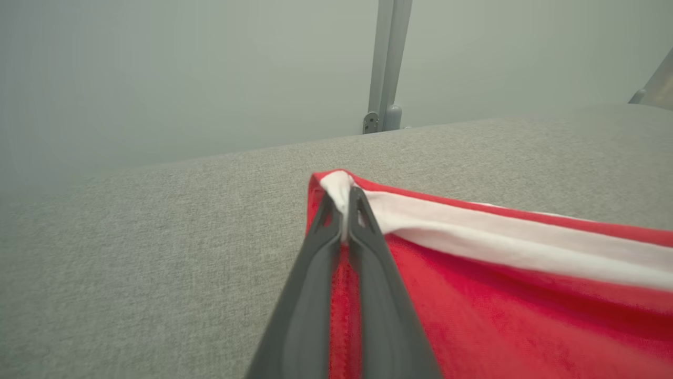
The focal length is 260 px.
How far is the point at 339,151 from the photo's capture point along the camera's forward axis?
0.243 meters

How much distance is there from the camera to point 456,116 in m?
0.667

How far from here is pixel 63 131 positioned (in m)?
0.434

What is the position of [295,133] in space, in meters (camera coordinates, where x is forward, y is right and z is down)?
(0.568, -0.088, -0.105)

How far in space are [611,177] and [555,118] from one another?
13.0 cm

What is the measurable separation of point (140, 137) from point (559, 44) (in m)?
0.976

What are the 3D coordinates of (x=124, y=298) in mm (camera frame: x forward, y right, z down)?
(130, -111, 62)

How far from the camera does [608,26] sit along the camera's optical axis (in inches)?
24.10

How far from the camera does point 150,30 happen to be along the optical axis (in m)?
0.383

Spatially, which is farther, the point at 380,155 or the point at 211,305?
the point at 380,155

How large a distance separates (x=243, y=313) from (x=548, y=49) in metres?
0.851

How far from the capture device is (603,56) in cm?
67.4

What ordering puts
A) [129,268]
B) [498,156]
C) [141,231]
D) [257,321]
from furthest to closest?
[498,156] → [141,231] → [129,268] → [257,321]

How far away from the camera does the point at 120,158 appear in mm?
491

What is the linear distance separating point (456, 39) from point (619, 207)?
47.6cm

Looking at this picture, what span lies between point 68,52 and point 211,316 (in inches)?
19.69

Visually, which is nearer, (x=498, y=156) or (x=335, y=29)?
(x=498, y=156)

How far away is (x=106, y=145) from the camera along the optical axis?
470mm

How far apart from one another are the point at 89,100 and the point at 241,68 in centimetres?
26.2

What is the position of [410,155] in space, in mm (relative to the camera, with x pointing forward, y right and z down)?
(238, 69, -24)

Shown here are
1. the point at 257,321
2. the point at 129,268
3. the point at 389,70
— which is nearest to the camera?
the point at 257,321

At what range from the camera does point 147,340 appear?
11.6 cm
